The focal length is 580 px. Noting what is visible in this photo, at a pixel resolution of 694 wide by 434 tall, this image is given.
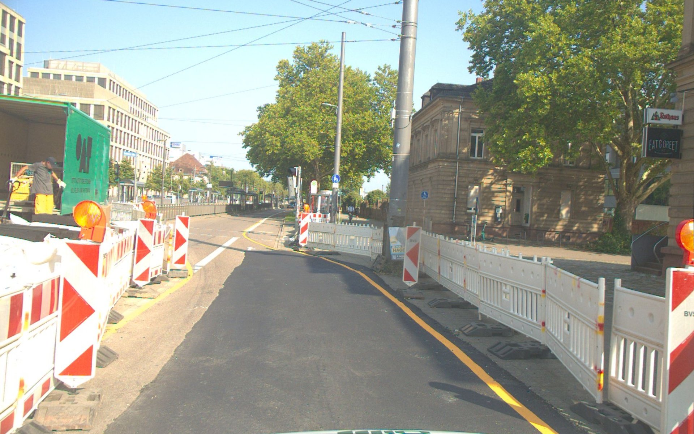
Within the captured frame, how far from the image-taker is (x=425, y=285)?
39.9ft

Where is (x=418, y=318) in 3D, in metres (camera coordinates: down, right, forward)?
(1.43, 0.94, 8.33)

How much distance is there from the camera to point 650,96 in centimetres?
4259

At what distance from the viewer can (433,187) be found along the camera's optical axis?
45.0 meters

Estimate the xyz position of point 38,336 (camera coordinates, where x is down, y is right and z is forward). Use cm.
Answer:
(89, -239, 444)

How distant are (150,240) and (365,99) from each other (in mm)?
52784

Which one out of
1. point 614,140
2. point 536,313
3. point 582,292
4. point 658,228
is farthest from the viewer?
point 614,140

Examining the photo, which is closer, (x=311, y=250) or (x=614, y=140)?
(x=311, y=250)

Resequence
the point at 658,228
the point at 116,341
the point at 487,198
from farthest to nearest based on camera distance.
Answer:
the point at 487,198 > the point at 658,228 > the point at 116,341

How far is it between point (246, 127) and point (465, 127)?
28488mm

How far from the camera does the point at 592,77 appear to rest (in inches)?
1355

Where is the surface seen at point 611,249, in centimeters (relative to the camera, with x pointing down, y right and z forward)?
(208, 1597, 3600)

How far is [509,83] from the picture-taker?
3778 cm

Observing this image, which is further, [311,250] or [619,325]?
[311,250]

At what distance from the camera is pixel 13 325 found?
4079 mm

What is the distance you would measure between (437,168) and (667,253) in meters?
27.9

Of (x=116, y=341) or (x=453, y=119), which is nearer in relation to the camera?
(x=116, y=341)

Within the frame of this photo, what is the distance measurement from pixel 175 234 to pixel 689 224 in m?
13.4

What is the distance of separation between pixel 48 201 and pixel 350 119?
4490cm

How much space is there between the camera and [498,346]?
23.3ft

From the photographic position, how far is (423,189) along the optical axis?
1732 inches

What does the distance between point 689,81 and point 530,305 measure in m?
12.2

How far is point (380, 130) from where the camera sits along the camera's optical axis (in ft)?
210
